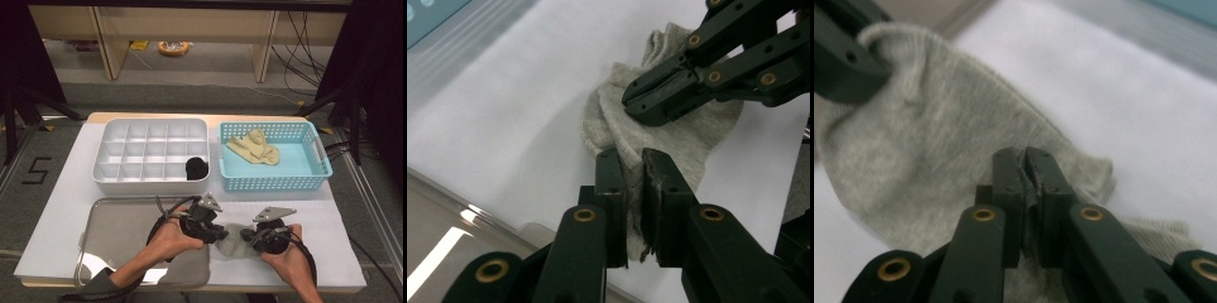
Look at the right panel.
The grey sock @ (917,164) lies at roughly 94 mm from the camera.
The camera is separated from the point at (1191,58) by 147 mm.
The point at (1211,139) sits 129 mm from the camera.
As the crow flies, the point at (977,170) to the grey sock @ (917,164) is 21 mm.
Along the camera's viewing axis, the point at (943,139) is 94 mm out.
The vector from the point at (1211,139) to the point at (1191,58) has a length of 46 mm.
